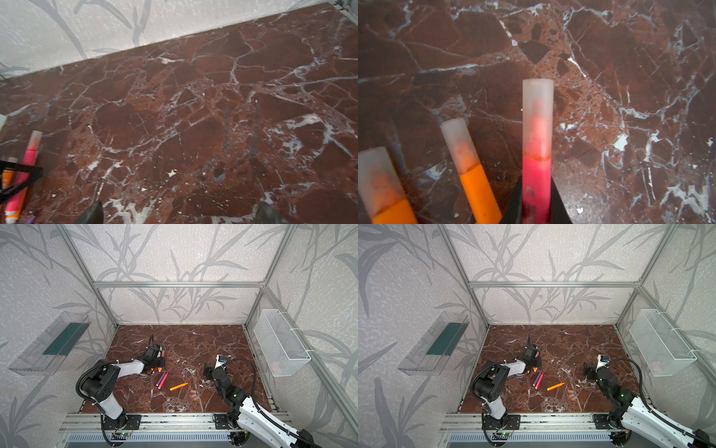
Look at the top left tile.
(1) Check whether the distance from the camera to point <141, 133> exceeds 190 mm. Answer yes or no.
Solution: Yes
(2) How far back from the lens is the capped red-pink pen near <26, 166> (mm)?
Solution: 314 mm
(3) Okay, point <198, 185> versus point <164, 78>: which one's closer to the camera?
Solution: Point <198, 185>
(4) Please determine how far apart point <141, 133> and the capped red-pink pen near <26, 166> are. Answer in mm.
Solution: 203 mm
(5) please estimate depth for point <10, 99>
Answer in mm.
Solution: 572 mm
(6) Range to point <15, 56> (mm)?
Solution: 644 mm
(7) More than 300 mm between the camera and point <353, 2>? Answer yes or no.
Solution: Yes
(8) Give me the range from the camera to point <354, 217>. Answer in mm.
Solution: 209 mm
